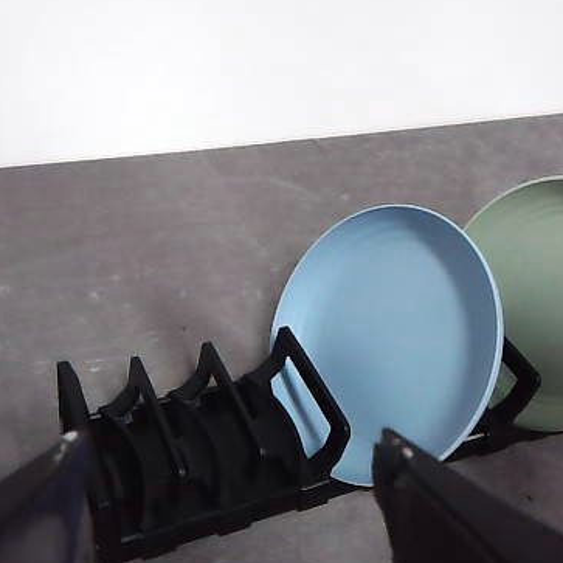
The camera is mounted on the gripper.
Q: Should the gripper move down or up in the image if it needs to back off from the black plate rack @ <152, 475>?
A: Up.
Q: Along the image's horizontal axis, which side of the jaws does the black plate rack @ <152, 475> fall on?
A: Left.
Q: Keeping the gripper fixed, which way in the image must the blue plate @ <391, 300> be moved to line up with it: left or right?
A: Left.
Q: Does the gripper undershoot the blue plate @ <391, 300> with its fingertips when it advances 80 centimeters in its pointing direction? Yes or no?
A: No.
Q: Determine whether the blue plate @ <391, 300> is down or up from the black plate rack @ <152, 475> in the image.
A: Up.
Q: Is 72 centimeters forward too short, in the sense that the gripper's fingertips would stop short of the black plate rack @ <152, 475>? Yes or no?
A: No.
